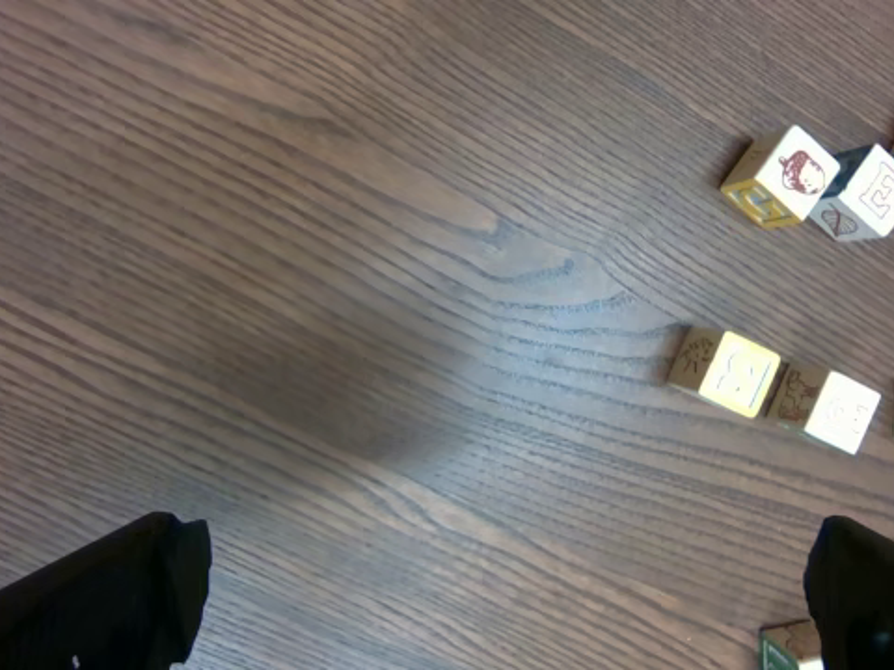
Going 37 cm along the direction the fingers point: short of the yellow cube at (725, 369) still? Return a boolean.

False

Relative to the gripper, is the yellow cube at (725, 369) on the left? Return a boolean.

False

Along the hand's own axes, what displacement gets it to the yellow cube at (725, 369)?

10.4 cm right, 5.5 cm down, 15.8 cm forward

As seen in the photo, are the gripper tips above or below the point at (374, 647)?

Above

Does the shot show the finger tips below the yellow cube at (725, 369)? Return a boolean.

True

